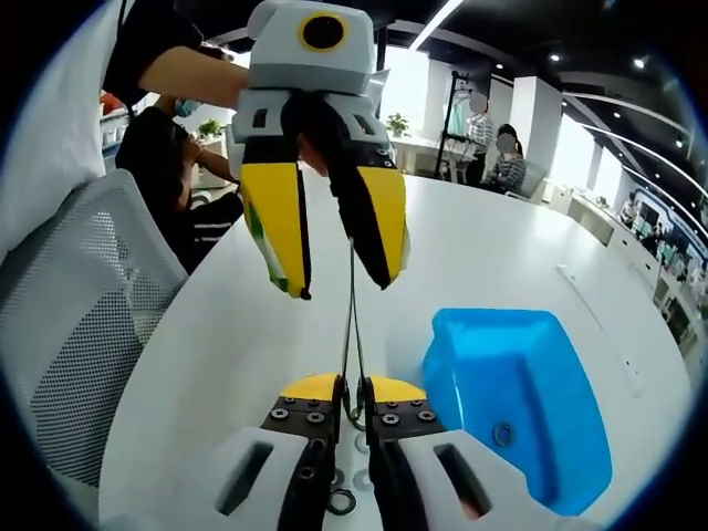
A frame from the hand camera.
Looking at this photo, is pixel (337, 284) farther from the camera than pixel (414, 412)? Yes or no?
Yes
Need the farther of pixel (417, 151) and pixel (277, 252) from the camera.
pixel (417, 151)
Find the distance between pixel (455, 107) and the camera. [cm] Roughly is fine.
140
Is pixel (312, 381) nearer than 20 cm to the camera or not? Yes or no?
Yes
If I'm looking through this camera, how far away is pixel (418, 295)? [cm] Roughly is fine.
23
